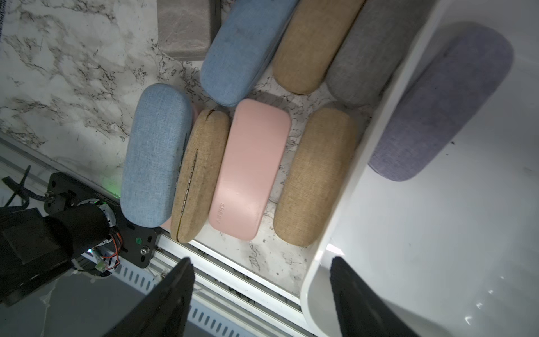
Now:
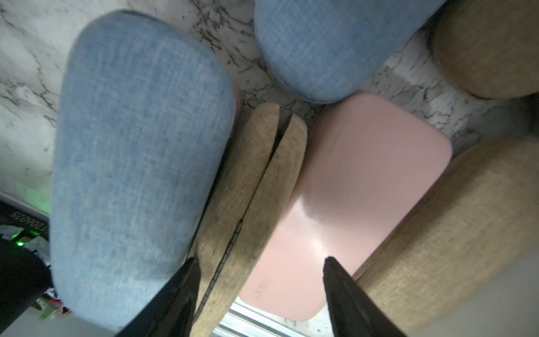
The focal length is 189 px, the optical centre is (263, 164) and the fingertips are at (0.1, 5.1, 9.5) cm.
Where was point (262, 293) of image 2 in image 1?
[221, 216]
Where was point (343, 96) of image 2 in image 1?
[236, 101]
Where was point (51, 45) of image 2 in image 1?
[128, 104]
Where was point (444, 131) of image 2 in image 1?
[303, 114]
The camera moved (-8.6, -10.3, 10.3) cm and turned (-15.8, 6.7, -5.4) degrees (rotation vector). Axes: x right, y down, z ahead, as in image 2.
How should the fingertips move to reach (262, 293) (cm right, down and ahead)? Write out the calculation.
Match in image 1: (221, 216)
Lens distortion: small
Without the rotation = (221, 216) rotated by (15.8, -6.7, 5.4) degrees = (197, 158)
Disparity in y = 158 - 293 = -135 px
Pixels from centre = 158 - 164 = -6 px
Depth = (focal length × move down - pixels from centre × move ahead) / disparity = (189 × (-10.3) - (-6) × 10.3) / (-135) = (-1946.7 - (-61.8)) / (-135) = -1884.9 / (-135) = 14.0 cm
Right of the camera ≈ -0.1 cm
Down from the camera ≈ 8.9 cm
Offset = (right, down, depth) - fingertips = (-0.1, 8.9, 14.0) - (0.1, 5.1, 9.5) = (-0.2, 3.8, 4.5) cm
If I closed now, would that point be between the fingertips? no
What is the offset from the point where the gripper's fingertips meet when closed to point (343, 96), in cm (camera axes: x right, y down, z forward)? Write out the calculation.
Match in image 1: (236, 101)
Lens distortion: small
Without the rotation = (236, 101) rotated by (15.8, -6.7, 5.4) degrees = (217, 29)
Disparity in x = 217 - 343 = -126 px
Pixels from centre = 217 - 263 = -46 px
Depth = (focal length × move right - pixels from centre × move ahead) / disparity = (189 × (-8.6) - (-46) × 10.3) / (-126) = (-1625.4 - (-473.8)) / (-126) = -1151.6 / (-126) = 9.1 cm
Right of the camera ≈ 3.9 cm
Down from the camera ≈ -3.1 cm
Offset = (right, down, depth) - fingertips = (3.9, -3.1, 9.1) - (0.1, 5.1, 9.5) = (3.8, -8.2, -0.4) cm
If I closed now, would that point be between the fingertips? no
